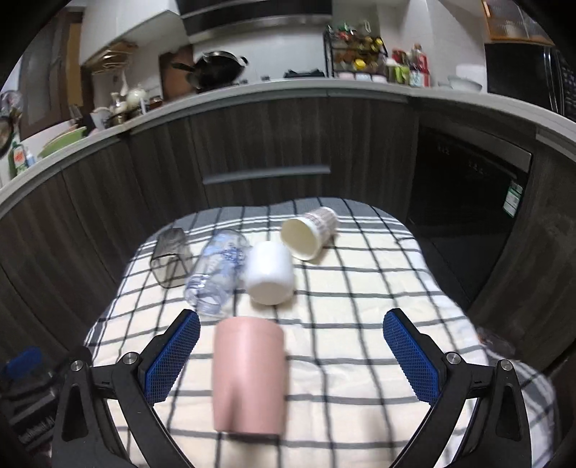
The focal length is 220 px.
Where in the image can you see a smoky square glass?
[171,259]

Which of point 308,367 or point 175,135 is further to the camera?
point 175,135

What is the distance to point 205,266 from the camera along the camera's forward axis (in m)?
0.273

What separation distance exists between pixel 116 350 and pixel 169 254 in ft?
0.583

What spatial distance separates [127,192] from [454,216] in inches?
55.68

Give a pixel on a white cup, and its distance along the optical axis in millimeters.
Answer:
(270, 277), 262 millimeters

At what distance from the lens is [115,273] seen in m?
0.768

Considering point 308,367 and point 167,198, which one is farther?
point 167,198

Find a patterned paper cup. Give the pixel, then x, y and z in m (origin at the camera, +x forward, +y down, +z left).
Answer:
(310, 234), at (0.330, -0.021, -0.029)

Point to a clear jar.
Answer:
(216,279)

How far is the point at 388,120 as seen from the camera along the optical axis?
2.507 feet

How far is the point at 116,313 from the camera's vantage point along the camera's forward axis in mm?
281

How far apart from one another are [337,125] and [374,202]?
1.352 ft

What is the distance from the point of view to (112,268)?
74.8cm

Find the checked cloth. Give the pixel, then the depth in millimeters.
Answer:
[360, 306], 279 millimeters

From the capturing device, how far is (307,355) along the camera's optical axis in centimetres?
23.1

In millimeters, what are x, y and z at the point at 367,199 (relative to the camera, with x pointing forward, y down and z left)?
(1008, -236, -368)

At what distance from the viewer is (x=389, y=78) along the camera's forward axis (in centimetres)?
84.6

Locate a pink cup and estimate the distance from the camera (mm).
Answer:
(248,374), 160 mm

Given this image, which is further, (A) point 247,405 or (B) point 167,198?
(B) point 167,198

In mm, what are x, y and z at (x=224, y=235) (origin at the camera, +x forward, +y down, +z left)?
(317, -19, 98)

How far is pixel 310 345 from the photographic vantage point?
9.50 inches

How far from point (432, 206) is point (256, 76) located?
125.7 cm
